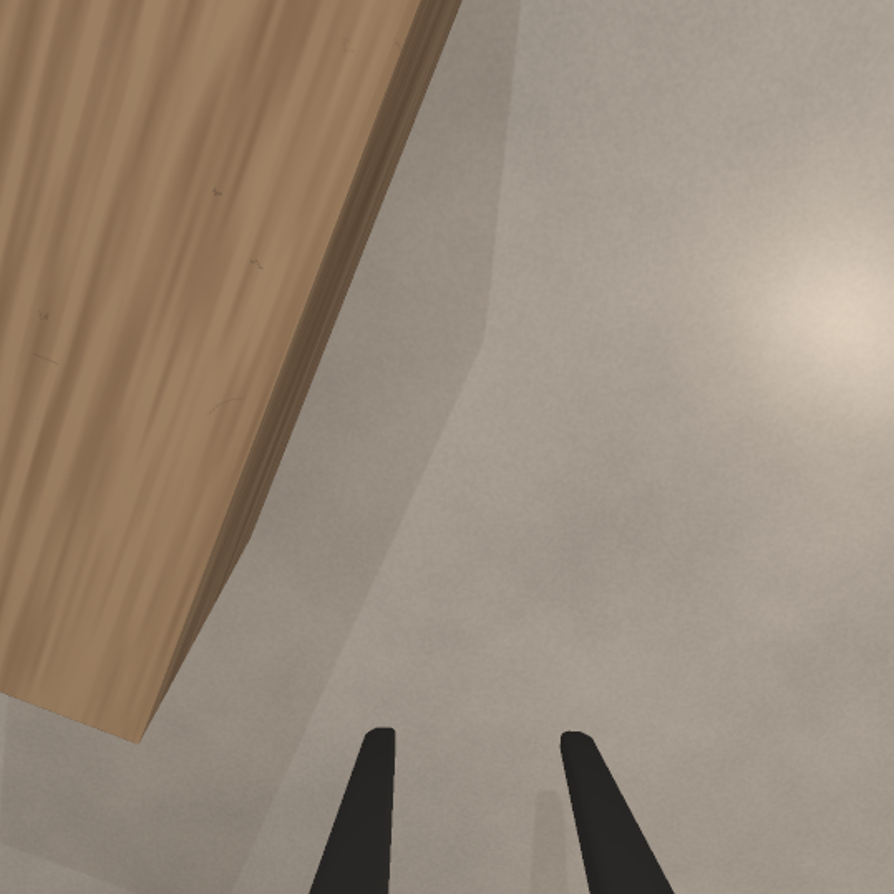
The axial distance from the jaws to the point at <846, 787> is 0.015 m.
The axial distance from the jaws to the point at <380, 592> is 0.020 m.
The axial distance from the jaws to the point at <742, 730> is 0.016 m.
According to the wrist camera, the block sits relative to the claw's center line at 0.074 m up.
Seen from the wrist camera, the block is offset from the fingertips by 0.039 m left.
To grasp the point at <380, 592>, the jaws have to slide left.
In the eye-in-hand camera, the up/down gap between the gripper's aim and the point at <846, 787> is 0.021 m down.
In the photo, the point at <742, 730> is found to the right of the gripper.
